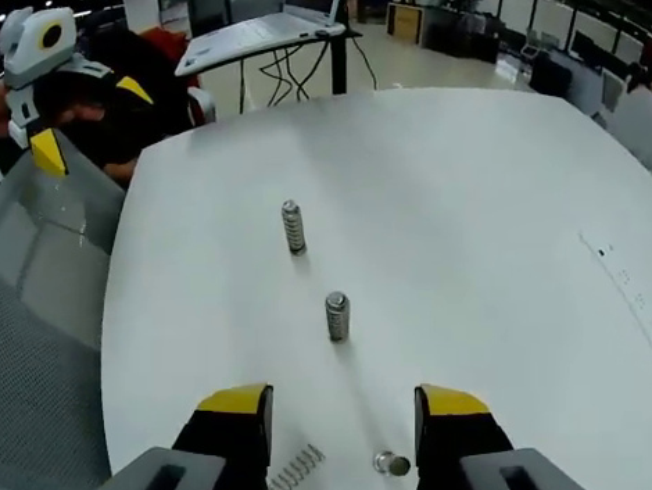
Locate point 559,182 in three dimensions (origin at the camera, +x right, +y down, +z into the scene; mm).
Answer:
(367, -106, 350)

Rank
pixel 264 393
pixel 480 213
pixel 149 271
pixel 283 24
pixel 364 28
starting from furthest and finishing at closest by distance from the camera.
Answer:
pixel 364 28
pixel 283 24
pixel 480 213
pixel 149 271
pixel 264 393

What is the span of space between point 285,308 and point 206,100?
97.9cm

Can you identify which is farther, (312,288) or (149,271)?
(149,271)

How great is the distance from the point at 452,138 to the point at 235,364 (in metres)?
0.43

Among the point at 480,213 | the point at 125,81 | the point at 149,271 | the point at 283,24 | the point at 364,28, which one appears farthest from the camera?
the point at 364,28

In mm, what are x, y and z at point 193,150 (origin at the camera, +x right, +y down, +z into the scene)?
(-215, -155, 428)

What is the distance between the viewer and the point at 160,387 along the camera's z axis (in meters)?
0.20

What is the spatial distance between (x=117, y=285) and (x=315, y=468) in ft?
0.89

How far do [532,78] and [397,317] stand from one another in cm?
460.5

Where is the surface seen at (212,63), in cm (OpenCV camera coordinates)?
(-16.7, -26.9, 35.0)

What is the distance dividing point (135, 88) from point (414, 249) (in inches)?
12.55

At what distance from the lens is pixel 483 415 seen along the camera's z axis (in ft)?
0.24

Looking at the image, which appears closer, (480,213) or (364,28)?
(480,213)

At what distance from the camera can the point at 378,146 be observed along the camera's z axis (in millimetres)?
396

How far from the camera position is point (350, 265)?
10.51 inches

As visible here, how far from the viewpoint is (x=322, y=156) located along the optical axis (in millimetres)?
383

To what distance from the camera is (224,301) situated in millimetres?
248

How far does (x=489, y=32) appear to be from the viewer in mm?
3324

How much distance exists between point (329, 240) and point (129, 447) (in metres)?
0.27

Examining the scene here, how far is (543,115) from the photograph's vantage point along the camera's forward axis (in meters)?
0.53

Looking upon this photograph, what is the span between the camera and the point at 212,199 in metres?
0.34

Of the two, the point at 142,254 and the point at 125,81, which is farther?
the point at 142,254
